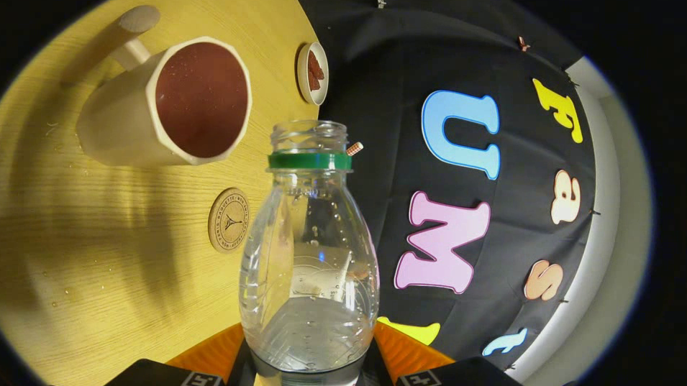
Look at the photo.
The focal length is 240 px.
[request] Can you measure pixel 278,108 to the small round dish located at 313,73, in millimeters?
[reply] ~210mm
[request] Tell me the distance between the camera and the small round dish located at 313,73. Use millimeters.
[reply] ~544mm
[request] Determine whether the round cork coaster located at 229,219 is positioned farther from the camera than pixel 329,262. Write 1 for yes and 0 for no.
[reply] 1
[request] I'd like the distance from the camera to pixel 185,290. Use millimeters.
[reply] ~189mm
